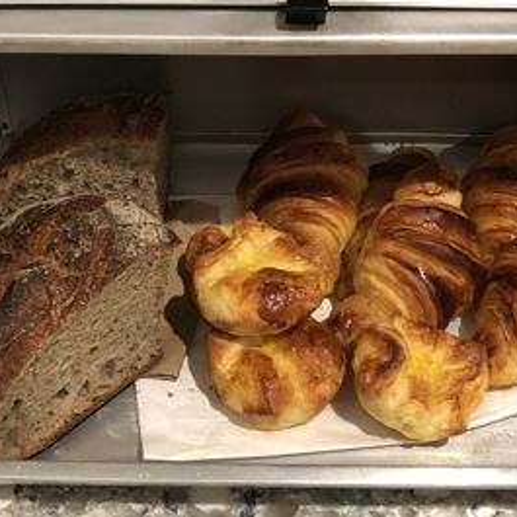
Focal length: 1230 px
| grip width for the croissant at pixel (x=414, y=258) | 71mm |
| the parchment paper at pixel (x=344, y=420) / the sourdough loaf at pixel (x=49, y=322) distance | 166mm |
